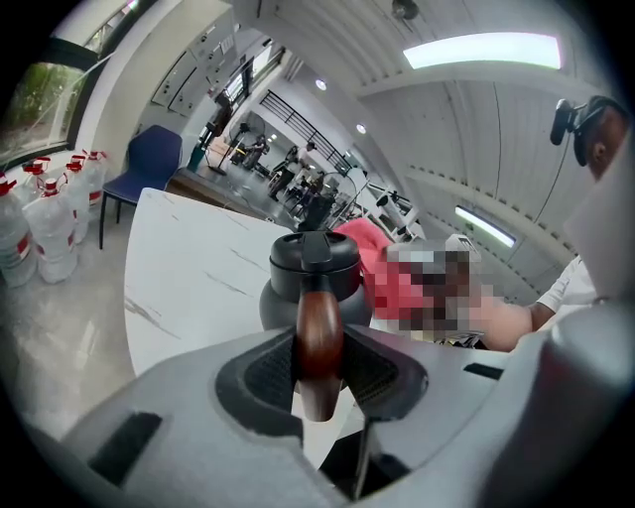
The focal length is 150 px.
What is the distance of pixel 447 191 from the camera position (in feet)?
7.004

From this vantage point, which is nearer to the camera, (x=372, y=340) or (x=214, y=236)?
(x=372, y=340)

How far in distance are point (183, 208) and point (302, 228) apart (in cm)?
218.8

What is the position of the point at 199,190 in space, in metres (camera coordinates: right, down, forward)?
(-1.609, -0.855, 1.653)

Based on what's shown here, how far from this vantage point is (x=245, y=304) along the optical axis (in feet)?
0.899

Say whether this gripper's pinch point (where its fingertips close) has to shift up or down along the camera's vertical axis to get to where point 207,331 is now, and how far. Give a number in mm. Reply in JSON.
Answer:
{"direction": "down", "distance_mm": 68}

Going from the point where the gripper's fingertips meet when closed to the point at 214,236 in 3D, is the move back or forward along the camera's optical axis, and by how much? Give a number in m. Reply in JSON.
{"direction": "forward", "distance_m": 0.252}

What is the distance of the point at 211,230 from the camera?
37.1 centimetres

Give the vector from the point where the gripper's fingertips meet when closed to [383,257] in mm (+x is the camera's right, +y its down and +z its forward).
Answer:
(72, -47, 62)

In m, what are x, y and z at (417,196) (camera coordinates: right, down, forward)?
(2.643, -1.465, 3.396)

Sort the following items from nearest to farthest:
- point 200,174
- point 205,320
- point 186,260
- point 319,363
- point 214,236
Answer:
point 319,363 < point 205,320 < point 186,260 < point 214,236 < point 200,174

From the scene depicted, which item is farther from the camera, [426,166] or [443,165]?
[426,166]

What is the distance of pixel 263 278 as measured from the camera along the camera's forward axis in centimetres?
37.7

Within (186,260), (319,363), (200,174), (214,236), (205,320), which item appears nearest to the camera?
(319,363)

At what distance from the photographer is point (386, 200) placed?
2.436 m

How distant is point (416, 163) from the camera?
8.173 feet

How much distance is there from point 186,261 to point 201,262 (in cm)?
3.4

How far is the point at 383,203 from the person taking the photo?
2446 millimetres

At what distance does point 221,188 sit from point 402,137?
3.274 m

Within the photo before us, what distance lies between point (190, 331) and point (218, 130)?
382.5cm

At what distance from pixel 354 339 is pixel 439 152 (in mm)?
3104

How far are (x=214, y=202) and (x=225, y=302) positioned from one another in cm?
214.0

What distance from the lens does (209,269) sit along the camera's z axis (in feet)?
0.898

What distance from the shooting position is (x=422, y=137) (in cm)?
178.2

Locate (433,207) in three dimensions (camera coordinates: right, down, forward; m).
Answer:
(3.127, -1.200, 3.362)

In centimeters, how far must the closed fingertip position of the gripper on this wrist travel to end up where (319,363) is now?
3.9

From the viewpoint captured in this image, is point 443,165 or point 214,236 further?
point 443,165
